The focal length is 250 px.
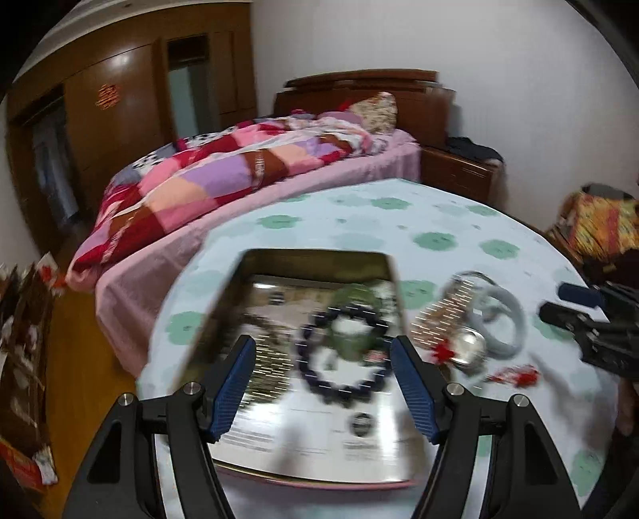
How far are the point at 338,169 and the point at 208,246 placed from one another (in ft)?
2.955

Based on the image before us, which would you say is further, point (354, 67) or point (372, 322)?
point (354, 67)

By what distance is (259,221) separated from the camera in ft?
1.209

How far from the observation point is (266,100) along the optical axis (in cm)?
269.7

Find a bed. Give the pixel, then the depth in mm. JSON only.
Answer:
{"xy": [248, 176], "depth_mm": 842}

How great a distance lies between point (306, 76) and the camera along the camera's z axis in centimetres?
207.6

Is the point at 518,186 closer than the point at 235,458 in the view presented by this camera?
No

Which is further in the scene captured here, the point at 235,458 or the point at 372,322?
the point at 372,322

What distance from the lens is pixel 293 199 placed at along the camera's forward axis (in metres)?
0.423

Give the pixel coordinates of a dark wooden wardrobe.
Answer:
(120,104)

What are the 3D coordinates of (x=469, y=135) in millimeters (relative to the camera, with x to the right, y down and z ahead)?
(1096, -1040, 1375)

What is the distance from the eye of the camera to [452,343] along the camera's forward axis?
0.188 metres

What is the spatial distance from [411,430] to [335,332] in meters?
0.098

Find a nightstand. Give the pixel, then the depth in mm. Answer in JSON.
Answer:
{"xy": [459, 174], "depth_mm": 1297}

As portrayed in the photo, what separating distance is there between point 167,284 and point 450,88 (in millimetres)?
2107

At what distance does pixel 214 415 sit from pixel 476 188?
166.4cm

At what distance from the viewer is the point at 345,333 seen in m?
0.192

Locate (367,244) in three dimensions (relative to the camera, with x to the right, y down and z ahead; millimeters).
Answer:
(60, -41, 319)

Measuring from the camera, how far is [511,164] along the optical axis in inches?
49.01

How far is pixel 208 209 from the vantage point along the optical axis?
0.754m
